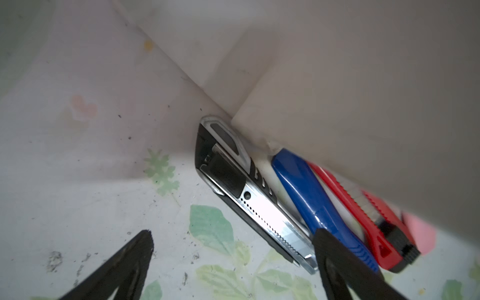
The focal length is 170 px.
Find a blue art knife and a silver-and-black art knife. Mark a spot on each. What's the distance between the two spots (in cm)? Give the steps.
Blue art knife: pixel (312, 197), depth ≈ 13.4 cm
Silver-and-black art knife: pixel (248, 197), depth ≈ 12.1 cm
Offset in the image plane ≈ 5.2 cm
Depth offset = 13.4 - 12.1 = 1.3 cm
Distance = √(offset in the image plane² + depth offset²) = √(5.2² + 1.3²) = 5.4 cm
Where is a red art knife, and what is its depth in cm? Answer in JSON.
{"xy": [363, 215], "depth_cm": 14.4}
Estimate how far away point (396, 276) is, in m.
0.174
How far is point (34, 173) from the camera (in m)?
0.117
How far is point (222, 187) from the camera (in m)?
0.118
